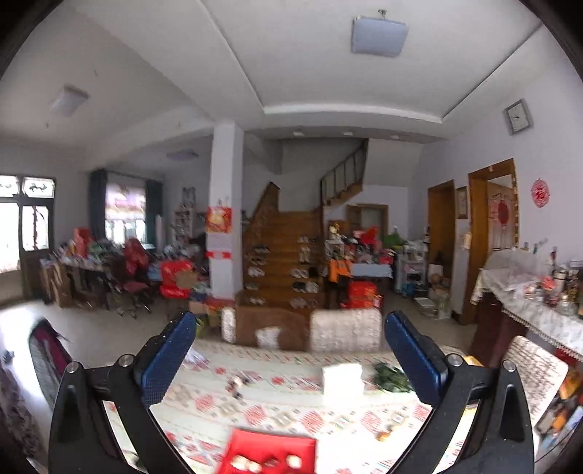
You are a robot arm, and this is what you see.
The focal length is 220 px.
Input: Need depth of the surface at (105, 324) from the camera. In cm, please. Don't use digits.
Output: Two hundred seventeen centimetres.
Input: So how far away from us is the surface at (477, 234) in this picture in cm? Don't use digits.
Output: Two hundred twenty-seven centimetres.
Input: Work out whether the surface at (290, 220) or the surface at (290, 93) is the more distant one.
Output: The surface at (290, 220).
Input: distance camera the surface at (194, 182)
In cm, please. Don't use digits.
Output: Five hundred sixty-seven centimetres.
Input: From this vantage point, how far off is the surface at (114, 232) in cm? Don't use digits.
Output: Four hundred fifty-eight centimetres.
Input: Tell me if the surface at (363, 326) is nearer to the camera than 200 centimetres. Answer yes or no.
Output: Yes.
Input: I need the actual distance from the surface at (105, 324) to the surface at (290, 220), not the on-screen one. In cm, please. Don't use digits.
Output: Four hundred five centimetres.
